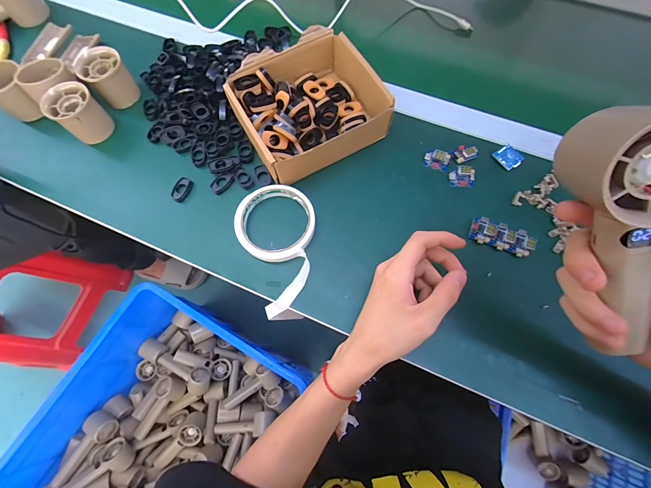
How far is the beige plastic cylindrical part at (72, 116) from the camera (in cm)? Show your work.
Edge pixels: (48, 89), (112, 134)
True size ≈ 10.3 cm
Apparent size = √((112 - 48)² + (134 - 89)²) = 78 px
Focal length ≈ 300 px
Distance = focal length × true size / apparent size = 300 × 10.3 / 78 = 39.6 cm
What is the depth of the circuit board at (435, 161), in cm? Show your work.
Edge pixels: (424, 156), (448, 163)
True size ≈ 3.3 cm
Apparent size = √((448 - 424)² + (163 - 156)²) = 25 px
Distance = focal length × true size / apparent size = 300 × 3.3 / 25 = 39.6 cm
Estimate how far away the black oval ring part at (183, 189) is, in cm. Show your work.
Edge pixels: (188, 178), (175, 201)
True size ≈ 3.4 cm
Apparent size = √((188 - 175)² + (201 - 178)²) = 26 px
Distance = focal length × true size / apparent size = 300 × 3.4 / 26 = 39.2 cm
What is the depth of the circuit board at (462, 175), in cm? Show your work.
Edge pixels: (448, 176), (475, 176)
True size ≈ 3.4 cm
Apparent size = 475 - 448 = 27 px
Distance = focal length × true size / apparent size = 300 × 3.4 / 27 = 37.8 cm
